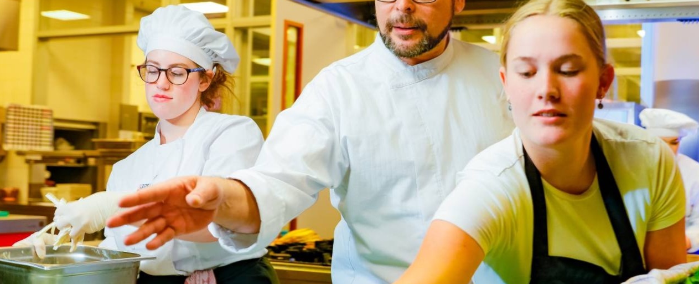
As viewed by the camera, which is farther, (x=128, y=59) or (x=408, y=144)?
(x=128, y=59)

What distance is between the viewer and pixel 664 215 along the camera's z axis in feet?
5.29

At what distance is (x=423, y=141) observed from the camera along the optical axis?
1.97 metres

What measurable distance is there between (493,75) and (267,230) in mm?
760

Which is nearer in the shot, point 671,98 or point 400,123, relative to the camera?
point 400,123

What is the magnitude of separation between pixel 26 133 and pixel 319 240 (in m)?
4.69

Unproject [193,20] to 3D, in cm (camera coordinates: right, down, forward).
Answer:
(-47, -36, 254)

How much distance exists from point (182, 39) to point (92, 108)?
298 inches

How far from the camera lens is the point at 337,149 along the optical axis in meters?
1.96

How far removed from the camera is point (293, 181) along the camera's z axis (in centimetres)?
178

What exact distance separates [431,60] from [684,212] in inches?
27.6

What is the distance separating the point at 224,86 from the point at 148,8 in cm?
746

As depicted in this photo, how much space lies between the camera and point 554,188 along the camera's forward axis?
1.53 m

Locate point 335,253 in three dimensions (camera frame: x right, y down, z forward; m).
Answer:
(-0.03, 0.28, 2.12)

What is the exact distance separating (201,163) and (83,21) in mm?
7987

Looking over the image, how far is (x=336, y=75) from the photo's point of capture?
203cm

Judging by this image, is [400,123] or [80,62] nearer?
[400,123]

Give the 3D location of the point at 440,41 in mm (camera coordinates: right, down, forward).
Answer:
(219, -241, 2012)

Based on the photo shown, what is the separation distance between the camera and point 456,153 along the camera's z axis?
6.50ft

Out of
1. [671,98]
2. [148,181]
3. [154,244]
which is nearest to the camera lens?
[154,244]

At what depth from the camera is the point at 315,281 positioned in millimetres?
3488

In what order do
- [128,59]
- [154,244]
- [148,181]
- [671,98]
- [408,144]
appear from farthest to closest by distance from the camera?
[128,59] > [671,98] > [148,181] > [408,144] > [154,244]

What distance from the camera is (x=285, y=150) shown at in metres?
1.83
